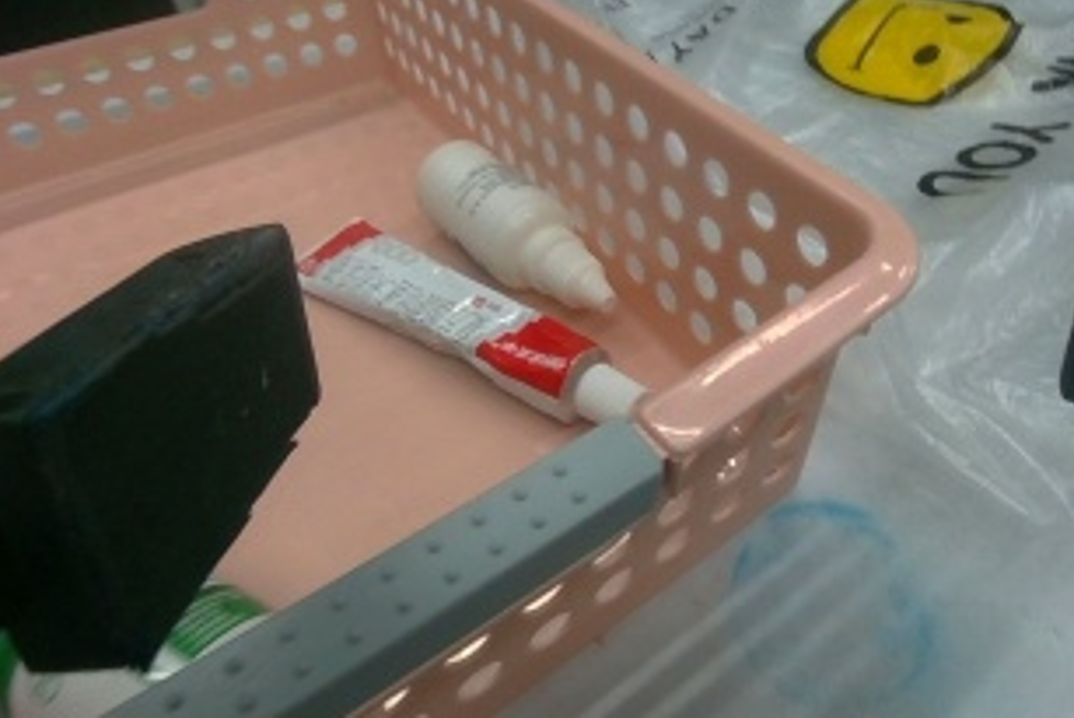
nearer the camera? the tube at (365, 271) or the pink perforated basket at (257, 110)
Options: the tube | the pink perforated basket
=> the tube
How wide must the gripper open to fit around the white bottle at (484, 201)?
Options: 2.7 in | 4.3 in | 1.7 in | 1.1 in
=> 1.1 in
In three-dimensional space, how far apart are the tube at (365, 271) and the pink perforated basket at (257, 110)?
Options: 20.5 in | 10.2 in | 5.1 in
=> 5.1 in
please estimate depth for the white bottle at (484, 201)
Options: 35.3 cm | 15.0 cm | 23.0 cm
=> 23.0 cm
